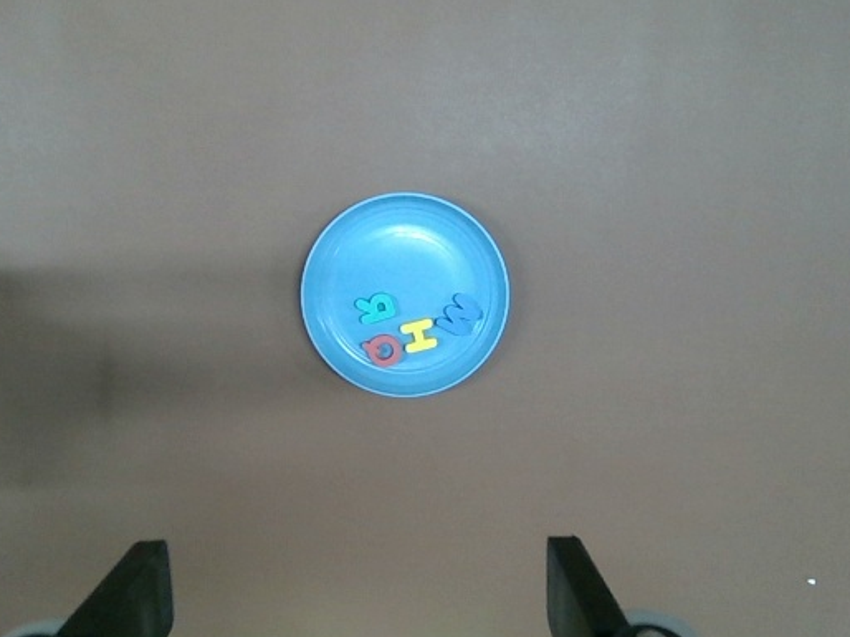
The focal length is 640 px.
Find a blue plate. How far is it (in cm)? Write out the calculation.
Pixel: (404, 295)
Endpoints: (301, 295), (508, 295)
Span in the image = 508 - 301 = 207 px
Real span ≈ 19.7 cm
Depth = focal length * real span / span in the image = 640 * 19.7 / 207 = 60.9 cm
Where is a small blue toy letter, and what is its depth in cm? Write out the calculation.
Pixel: (458, 315)
Endpoints: (450, 331), (473, 299)
Span in the image = sqrt((473 - 450)^2 + (331 - 299)^2) = 39 px
Real span ≈ 3.9 cm
Depth = focal length * real span / span in the image = 640 * 3.9 / 39 = 64.0 cm
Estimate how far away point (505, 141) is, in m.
0.603
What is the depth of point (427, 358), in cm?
63.4
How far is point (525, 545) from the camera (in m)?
0.686
